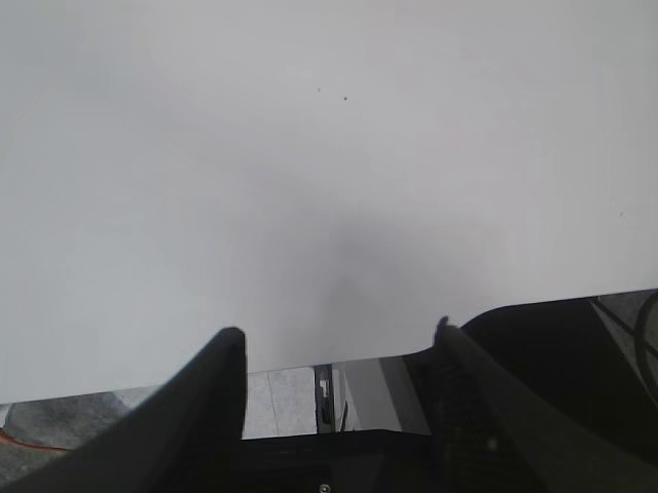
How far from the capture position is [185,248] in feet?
0.96

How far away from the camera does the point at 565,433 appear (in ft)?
0.25

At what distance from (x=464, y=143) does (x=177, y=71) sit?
16.2cm

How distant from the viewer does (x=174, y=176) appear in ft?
0.93

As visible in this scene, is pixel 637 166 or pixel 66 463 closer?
pixel 66 463

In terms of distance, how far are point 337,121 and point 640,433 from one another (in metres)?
0.34

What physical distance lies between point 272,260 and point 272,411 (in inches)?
30.20

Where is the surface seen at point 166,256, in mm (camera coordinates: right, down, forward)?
(-94, 15, 292)

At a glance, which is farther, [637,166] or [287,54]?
[637,166]

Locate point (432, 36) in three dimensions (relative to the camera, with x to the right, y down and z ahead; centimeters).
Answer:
(5.5, -10.4, 27.3)

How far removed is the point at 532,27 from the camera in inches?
10.84

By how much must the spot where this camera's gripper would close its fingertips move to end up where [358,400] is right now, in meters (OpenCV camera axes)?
(0.038, 0.208, 0.594)

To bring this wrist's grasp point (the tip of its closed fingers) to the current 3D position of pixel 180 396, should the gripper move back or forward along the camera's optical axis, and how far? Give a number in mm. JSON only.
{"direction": "back", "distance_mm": 34}

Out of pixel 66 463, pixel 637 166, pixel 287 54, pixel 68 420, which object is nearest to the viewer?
pixel 66 463

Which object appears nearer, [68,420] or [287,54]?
[287,54]

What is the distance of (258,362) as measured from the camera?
1.012 feet

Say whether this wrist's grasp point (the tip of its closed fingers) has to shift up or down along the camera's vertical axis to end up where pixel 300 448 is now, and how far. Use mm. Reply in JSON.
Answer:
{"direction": "down", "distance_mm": 104}

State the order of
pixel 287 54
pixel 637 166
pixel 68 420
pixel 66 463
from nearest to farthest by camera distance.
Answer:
pixel 66 463 < pixel 287 54 < pixel 637 166 < pixel 68 420

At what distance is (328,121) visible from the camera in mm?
280

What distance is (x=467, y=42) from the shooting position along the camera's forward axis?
10.83 inches

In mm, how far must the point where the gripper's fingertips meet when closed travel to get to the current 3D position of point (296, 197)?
177

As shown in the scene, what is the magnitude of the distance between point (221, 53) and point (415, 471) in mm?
263

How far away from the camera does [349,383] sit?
0.77m

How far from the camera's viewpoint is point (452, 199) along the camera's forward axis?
29.4 cm

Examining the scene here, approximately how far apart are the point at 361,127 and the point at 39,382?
0.24 m

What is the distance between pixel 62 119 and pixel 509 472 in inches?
10.92

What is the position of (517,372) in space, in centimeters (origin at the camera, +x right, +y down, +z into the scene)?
(12.1, 9.2, 32.8)
